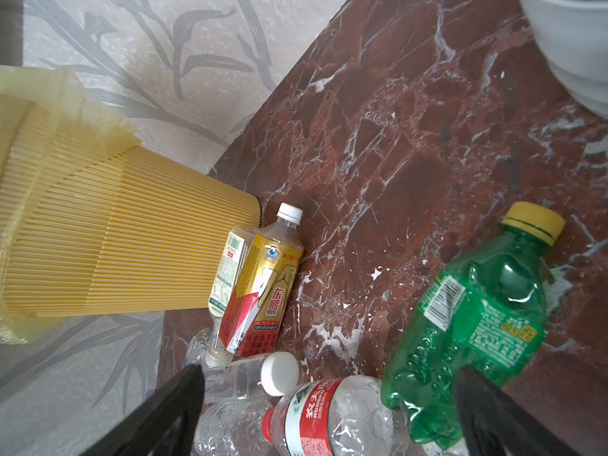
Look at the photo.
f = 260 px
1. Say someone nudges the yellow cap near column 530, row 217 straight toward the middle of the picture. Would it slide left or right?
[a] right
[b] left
b
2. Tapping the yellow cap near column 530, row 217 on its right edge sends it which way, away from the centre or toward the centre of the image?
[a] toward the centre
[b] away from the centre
a
